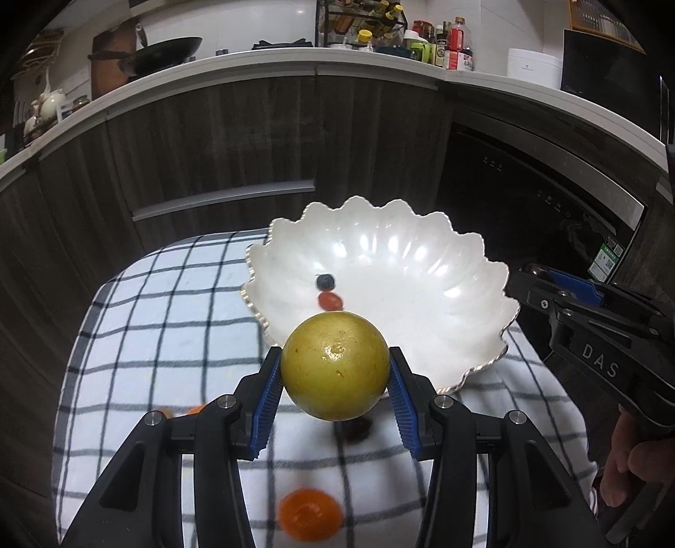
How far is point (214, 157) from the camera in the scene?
1.910 ft

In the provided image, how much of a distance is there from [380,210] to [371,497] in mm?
342

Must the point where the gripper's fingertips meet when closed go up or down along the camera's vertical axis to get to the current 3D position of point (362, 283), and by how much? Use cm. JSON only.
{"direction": "up", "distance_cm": 4.0}

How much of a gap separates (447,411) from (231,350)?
9.13 inches

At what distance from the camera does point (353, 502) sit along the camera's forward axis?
149 millimetres

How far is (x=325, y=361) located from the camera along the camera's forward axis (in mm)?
88

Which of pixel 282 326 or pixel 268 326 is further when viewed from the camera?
pixel 282 326

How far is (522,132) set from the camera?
0.38 meters

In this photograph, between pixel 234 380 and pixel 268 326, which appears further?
pixel 234 380

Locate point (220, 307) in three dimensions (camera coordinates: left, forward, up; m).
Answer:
(0.135, 0.287, -0.025)

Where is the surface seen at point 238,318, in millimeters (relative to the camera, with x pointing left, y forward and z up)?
(108, 279, -36)

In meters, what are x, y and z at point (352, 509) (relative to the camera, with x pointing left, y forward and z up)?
(-0.014, 0.144, -0.171)

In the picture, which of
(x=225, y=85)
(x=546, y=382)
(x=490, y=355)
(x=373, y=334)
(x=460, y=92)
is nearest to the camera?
(x=373, y=334)

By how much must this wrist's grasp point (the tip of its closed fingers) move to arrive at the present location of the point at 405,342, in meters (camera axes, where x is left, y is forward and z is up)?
(-0.074, 0.125, -0.022)

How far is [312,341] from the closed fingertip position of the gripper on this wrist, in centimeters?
4.1

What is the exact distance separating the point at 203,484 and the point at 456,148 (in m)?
0.82

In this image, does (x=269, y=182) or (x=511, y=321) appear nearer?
(x=511, y=321)

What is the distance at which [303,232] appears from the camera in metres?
0.33

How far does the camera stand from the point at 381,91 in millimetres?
546

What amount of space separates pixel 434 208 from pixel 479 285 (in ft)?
2.05

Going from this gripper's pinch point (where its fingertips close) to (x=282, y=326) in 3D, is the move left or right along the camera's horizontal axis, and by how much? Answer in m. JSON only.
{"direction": "left", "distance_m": 0.048}

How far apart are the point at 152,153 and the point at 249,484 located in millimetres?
762

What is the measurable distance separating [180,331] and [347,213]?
0.873 feet

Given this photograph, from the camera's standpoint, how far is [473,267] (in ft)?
0.94

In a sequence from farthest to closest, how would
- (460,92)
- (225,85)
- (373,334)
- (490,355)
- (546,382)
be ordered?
(460,92), (225,85), (546,382), (490,355), (373,334)

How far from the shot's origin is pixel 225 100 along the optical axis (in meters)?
0.48

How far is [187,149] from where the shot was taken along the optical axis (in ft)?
1.77
